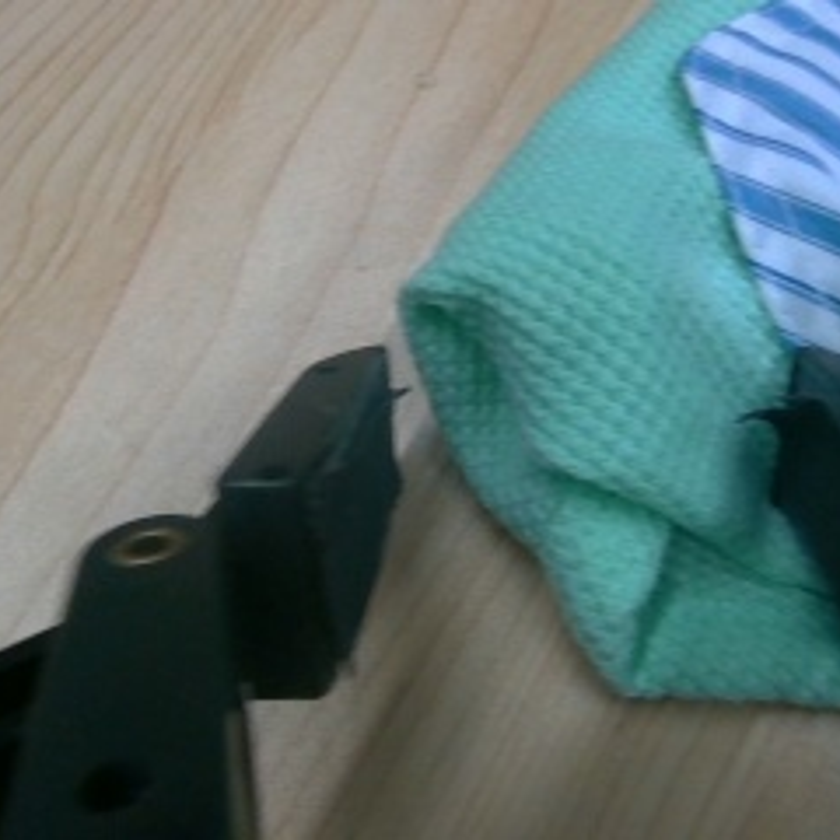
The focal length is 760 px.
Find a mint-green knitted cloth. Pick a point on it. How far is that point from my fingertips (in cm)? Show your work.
Where the fingertips would meet: pixel (603, 433), depth ≈ 11.2 cm
Mint-green knitted cloth: pixel (600, 355), depth ≈ 8.7 cm
Forward = object depth - fingertip depth = 8.7 - 11.2 = -2.5 cm
Right of the fingertips ≈ -0.2 cm
Down from the fingertips ≈ -0.9 cm
Distance = √(forward² + right² + down²) = √((-2.5)² + (-0.2)² + (-0.9)²) = 2.7 cm
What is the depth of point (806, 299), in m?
0.097
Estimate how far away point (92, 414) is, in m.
0.110
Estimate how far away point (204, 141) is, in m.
0.131
